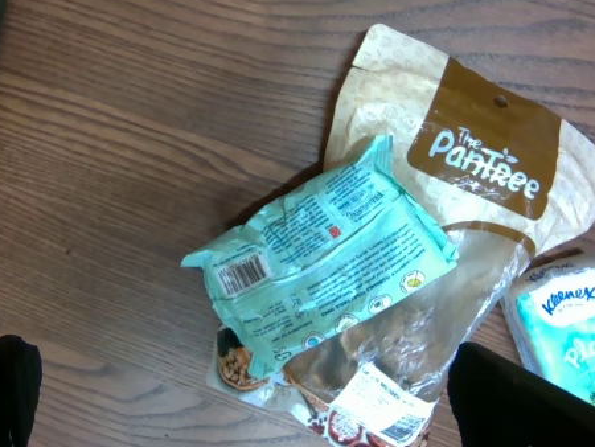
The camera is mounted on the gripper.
Given that the teal packet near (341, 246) won't move, must the small Kleenex pack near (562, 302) go left or right to reach it?
left
Would a 0.07 meters advance of the gripper push its fingertips past the spot where they're even with the small Kleenex pack?
nope
moving the gripper 0.05 meters forward: do the fingertips end up short of the teal packet?
yep
